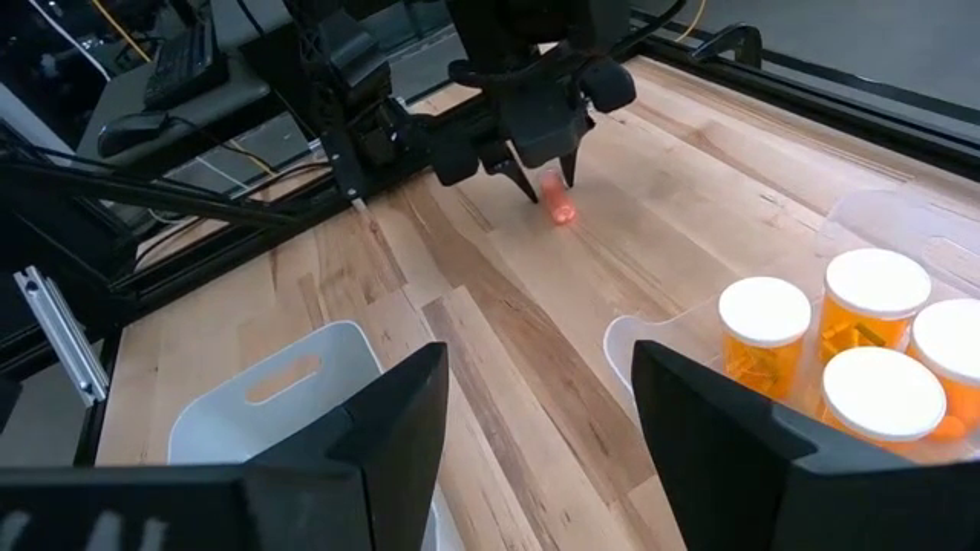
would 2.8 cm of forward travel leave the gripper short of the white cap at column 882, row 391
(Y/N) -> Y
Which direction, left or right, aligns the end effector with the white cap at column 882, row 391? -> right
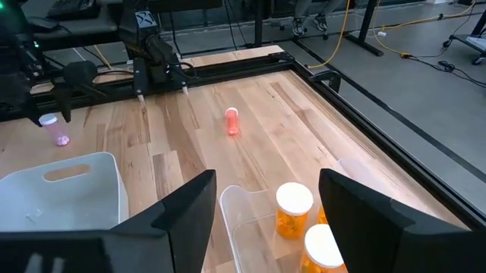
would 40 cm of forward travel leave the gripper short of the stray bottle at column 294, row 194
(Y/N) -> N
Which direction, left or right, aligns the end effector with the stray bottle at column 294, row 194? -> right
